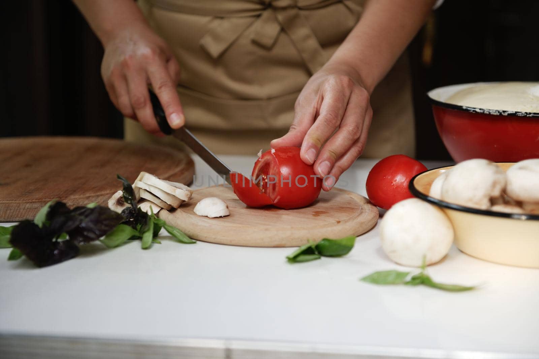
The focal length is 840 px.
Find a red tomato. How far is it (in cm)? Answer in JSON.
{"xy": [279, 180], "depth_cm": 89.9}
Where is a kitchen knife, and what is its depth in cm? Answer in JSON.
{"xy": [188, 139], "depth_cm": 104.6}
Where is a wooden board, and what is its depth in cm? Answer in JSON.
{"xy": [275, 220], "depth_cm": 87.0}
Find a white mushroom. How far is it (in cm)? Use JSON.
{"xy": [415, 233], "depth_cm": 74.8}
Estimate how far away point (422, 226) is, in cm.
74.5
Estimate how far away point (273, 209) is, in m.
0.920
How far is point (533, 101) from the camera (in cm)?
90.7
